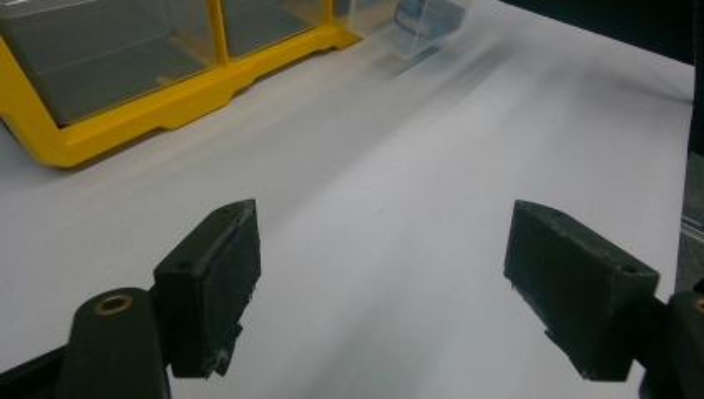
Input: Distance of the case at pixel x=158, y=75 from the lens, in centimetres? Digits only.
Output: 24.5
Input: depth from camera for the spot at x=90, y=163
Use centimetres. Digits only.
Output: 23.4
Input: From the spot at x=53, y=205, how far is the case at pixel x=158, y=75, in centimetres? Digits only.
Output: 10.4
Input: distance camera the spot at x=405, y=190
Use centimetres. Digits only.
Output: 25.1
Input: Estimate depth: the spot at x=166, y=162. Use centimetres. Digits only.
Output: 24.4
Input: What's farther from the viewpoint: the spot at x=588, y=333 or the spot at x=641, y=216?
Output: spot at x=641, y=216
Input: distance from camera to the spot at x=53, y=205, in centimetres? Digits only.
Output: 21.1
